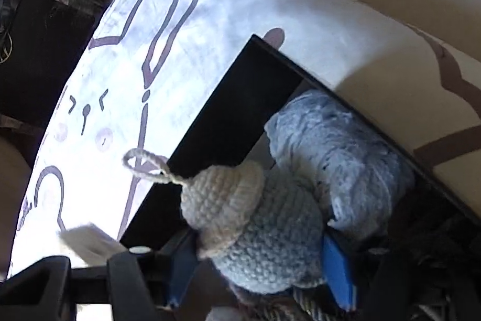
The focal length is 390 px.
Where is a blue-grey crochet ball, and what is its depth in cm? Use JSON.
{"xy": [275, 256], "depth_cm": 12.3}
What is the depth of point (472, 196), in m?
0.149
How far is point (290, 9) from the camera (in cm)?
26.1
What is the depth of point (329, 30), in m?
0.236
